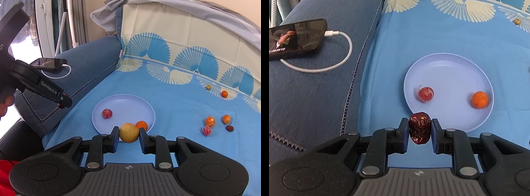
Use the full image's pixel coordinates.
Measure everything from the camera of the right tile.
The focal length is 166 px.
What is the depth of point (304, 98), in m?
0.18
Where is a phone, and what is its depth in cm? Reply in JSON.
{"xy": [287, 40], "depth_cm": 19.3}
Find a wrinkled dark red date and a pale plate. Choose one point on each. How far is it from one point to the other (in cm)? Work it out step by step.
Wrinkled dark red date: at (419, 129), depth ≈ 13.6 cm
Pale plate: at (447, 66), depth ≈ 39.9 cm
Difference in the image plane ≈ 10.2 cm
Depth difference = 39.9 - 13.6 = 26.3 cm
Straight-line distance = √(difference in the image plane² + depth difference²) = √(10.2² + 26.3²) = 28.2 cm
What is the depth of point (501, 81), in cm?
40.1
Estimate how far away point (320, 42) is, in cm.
20.4
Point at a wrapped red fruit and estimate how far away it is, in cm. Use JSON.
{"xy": [425, 94], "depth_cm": 33.3}
